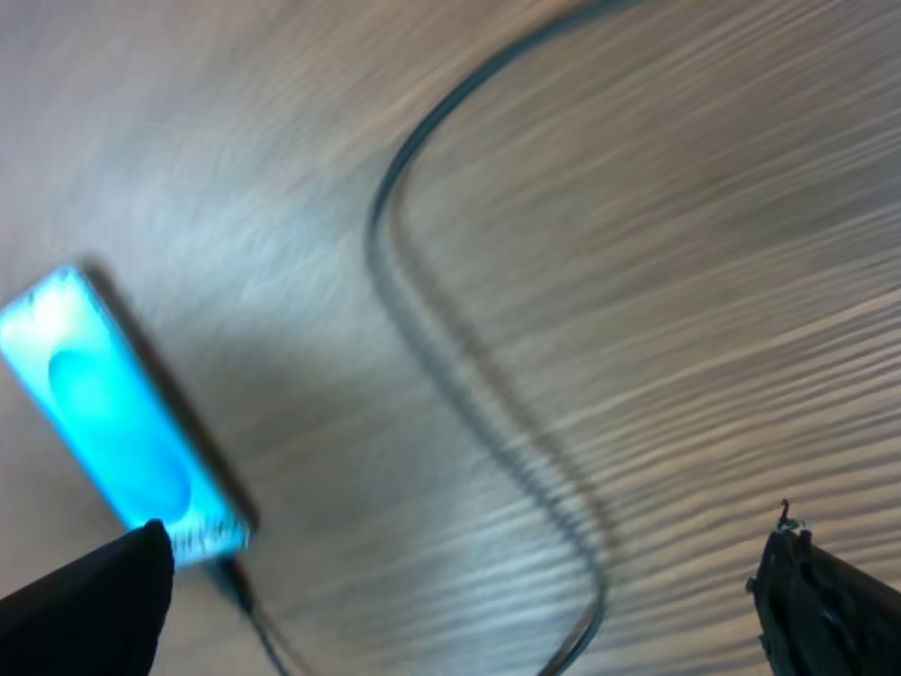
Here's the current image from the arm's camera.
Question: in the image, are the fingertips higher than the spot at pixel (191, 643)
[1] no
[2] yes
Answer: 2

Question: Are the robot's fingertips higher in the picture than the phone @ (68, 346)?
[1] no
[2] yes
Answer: 1

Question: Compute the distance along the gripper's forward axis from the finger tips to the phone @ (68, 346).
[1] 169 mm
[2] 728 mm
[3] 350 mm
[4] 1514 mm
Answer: 1

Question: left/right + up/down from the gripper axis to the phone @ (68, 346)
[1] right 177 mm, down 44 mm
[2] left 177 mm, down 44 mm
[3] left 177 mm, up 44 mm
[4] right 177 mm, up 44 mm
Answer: 2

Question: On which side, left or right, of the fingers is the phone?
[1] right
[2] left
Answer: 2

